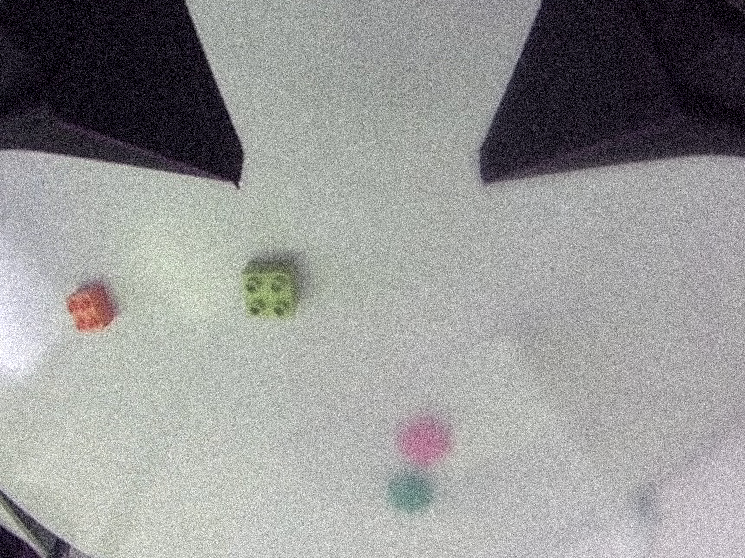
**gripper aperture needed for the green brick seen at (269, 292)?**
Around 1.4 inches.

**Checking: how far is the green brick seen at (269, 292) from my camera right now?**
Around 9.4 inches.

